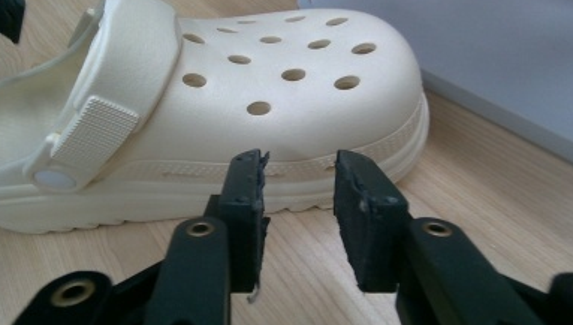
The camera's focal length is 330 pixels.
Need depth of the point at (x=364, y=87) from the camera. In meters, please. 0.144 meters
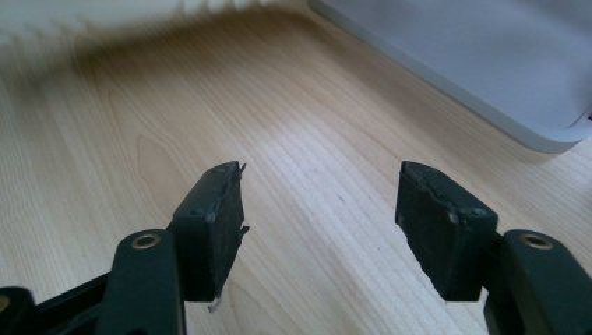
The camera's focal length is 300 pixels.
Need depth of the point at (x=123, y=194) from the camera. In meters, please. 0.200 meters
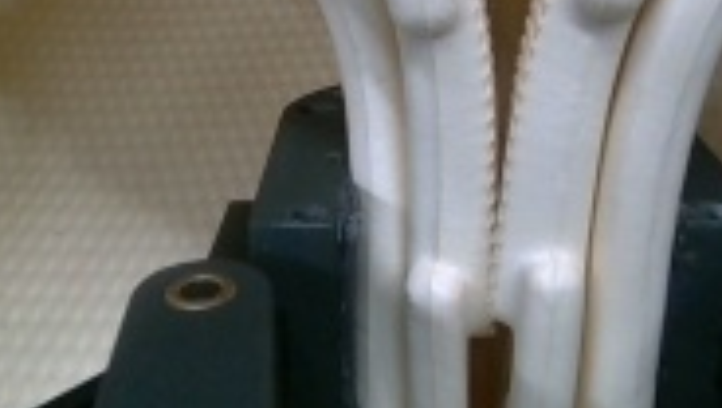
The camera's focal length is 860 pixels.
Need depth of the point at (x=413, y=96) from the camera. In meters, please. 0.080 meters
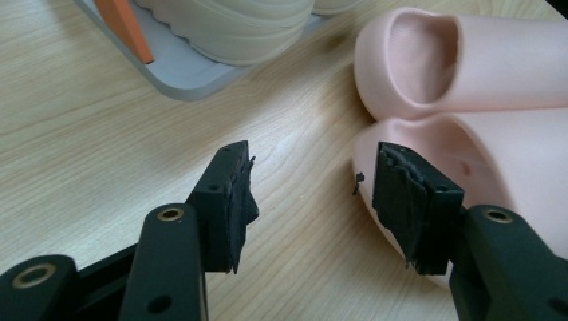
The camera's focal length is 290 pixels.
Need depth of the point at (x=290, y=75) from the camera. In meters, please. 0.218 meters
